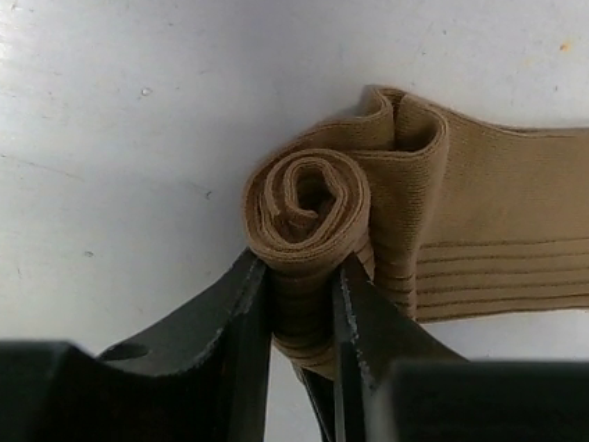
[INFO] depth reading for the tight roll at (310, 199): 146mm
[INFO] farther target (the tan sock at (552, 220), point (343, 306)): the tan sock at (552, 220)
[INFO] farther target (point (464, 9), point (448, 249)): point (448, 249)
